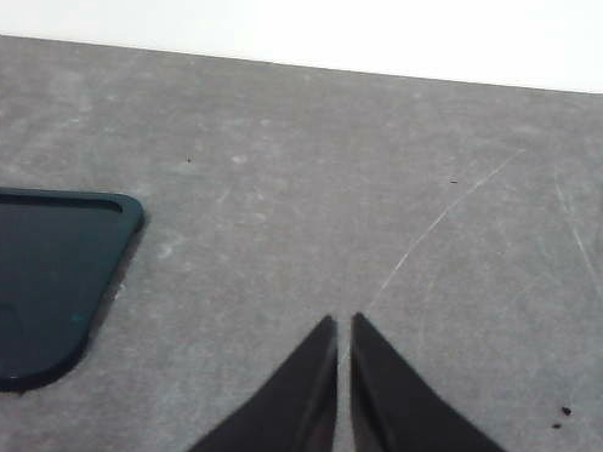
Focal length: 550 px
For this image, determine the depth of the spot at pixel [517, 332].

Roughly 31.4 cm.

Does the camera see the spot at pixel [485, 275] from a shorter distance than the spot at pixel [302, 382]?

no

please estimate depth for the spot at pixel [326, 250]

About 36.8 cm.

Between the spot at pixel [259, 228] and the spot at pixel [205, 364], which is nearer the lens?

I'd say the spot at pixel [205, 364].

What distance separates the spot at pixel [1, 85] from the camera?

About 55.4 cm from the camera.

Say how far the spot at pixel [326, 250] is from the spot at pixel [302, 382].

Looks like 27.6 cm.

